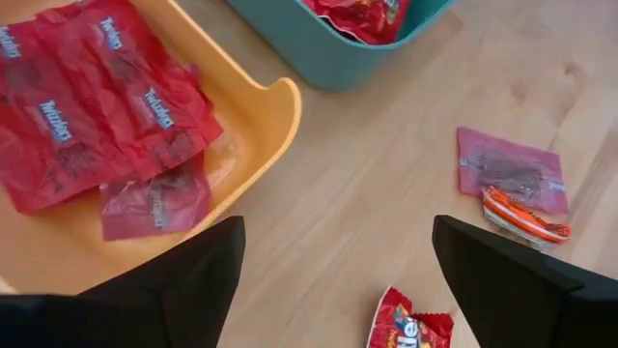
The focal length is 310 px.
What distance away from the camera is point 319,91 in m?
0.251

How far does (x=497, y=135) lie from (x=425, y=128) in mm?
77

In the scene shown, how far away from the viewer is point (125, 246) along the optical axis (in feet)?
0.614

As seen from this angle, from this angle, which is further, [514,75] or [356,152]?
[514,75]

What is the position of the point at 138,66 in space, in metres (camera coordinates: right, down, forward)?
(-0.103, -0.066, 0.185)

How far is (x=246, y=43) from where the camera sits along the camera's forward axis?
24.5 centimetres

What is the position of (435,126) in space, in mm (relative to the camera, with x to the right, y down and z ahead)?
(108, -45, 272)

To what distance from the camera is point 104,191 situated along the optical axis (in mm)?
183

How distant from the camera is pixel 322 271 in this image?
21.9 centimetres

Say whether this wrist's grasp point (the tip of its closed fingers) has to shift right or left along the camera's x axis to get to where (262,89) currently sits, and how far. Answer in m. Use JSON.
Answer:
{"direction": "left", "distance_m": 0.038}

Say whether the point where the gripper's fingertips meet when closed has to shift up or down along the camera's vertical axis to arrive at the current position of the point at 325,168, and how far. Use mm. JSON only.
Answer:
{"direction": "up", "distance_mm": 26}

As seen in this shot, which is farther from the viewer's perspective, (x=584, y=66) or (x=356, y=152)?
(x=584, y=66)

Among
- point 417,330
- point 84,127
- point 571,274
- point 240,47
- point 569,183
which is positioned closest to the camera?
point 571,274

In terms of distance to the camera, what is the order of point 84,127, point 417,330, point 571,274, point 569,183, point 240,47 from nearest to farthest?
1. point 571,274
2. point 84,127
3. point 417,330
4. point 240,47
5. point 569,183

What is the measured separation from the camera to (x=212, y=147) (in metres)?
0.214

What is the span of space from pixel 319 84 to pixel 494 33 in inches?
8.42

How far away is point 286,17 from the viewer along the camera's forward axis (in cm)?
19.2

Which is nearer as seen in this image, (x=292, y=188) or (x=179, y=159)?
(x=179, y=159)

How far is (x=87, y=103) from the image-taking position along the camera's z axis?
0.178m

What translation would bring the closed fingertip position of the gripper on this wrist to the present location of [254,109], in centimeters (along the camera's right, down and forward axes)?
(-4.6, -6.2, 8.8)

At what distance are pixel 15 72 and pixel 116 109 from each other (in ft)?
0.175

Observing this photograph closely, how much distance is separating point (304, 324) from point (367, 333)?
0.046 meters

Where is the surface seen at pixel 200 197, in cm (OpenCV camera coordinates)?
(-7.1, 1.3, 20.0)

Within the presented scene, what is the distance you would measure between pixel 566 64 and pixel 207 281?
42.4 centimetres

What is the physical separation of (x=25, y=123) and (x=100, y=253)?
0.263 ft

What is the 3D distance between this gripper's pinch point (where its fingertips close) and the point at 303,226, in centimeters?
11.6

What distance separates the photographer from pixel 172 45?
212 millimetres
